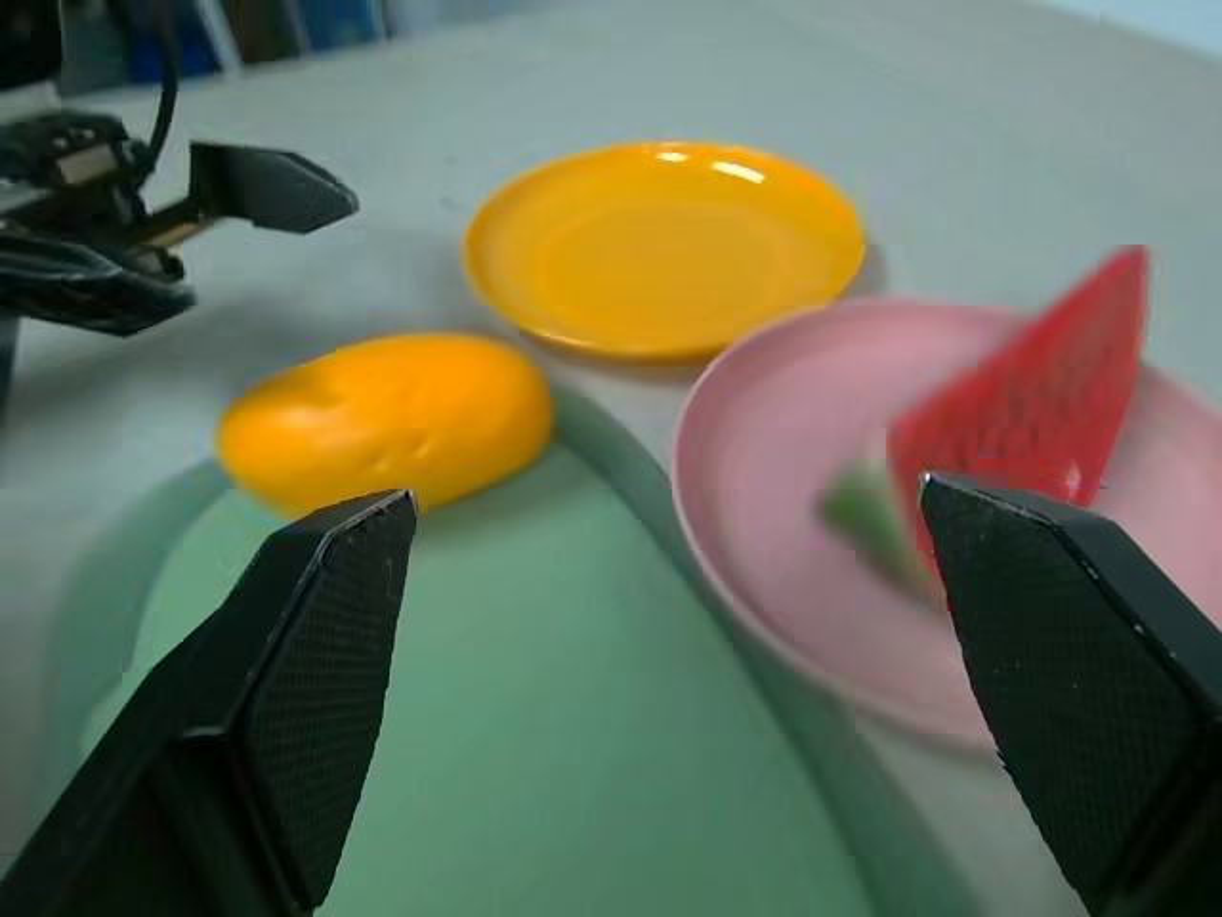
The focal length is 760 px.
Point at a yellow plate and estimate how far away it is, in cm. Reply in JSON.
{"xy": [638, 249], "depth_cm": 39.7}
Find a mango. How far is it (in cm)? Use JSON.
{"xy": [434, 415], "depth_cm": 24.0}
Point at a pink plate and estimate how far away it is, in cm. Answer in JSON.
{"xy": [783, 409], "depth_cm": 29.3}
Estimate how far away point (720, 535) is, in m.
0.249
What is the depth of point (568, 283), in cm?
37.7
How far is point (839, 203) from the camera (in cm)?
38.5
